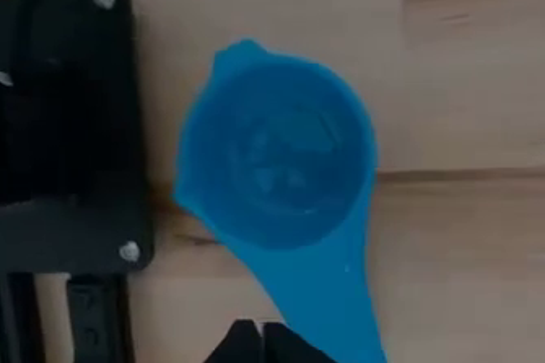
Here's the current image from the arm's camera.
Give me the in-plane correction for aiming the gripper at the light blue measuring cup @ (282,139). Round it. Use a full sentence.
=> Lining up the fingers on the light blue measuring cup means moving them 1 cm right and 3 cm up.
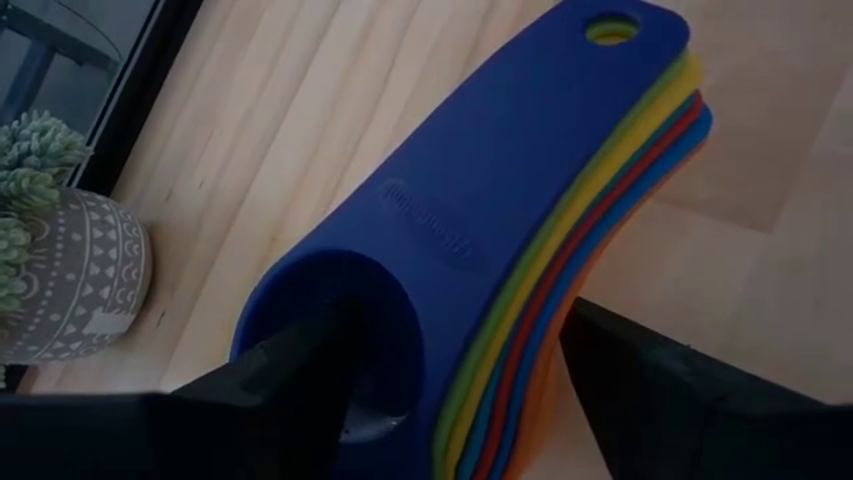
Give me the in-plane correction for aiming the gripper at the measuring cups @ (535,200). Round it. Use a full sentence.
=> Lining up the fingers on the measuring cups means moving them 1 cm right and 4 cm up.
